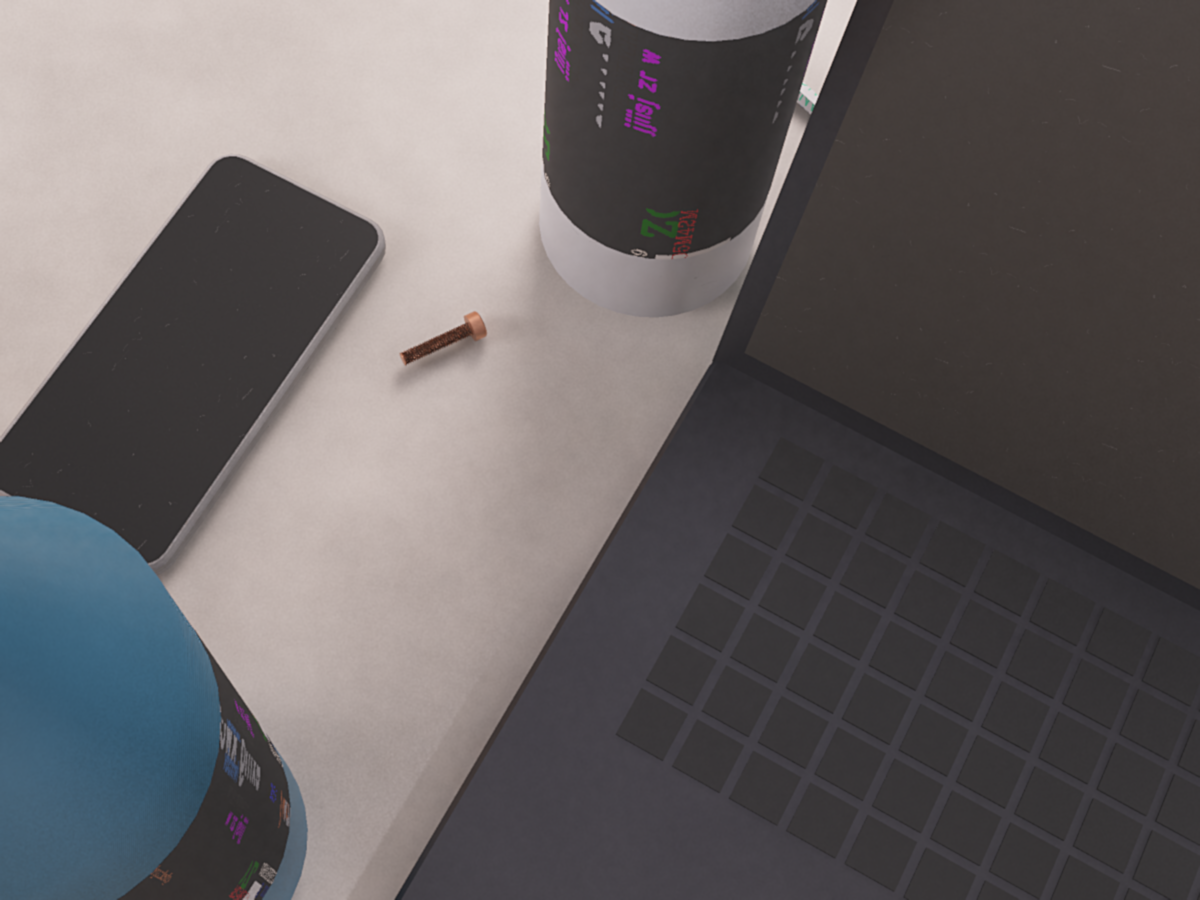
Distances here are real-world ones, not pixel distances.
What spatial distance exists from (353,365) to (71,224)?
0.364ft

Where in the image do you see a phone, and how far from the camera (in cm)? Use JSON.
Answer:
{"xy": [191, 356], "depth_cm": 49.3}

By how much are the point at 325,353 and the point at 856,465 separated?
179 mm

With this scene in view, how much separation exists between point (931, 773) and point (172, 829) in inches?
9.60

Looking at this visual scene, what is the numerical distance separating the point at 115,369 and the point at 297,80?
130 millimetres

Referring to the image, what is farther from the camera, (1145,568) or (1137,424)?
(1145,568)

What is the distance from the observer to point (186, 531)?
0.471 meters

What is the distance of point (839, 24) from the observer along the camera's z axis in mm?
570

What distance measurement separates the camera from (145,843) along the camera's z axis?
279 millimetres

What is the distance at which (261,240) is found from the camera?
20.09 inches

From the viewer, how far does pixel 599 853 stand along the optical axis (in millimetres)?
437

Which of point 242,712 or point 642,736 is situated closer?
point 242,712

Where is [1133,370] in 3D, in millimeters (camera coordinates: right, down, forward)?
(150, -22, 427)

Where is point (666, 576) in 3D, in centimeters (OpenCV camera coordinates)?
(2.1, 3.9, 47.0)

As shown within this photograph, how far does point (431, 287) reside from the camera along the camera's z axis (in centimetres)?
51.7

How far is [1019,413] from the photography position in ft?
1.495

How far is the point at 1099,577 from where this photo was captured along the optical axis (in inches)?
18.83

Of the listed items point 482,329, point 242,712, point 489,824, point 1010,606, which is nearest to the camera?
point 242,712
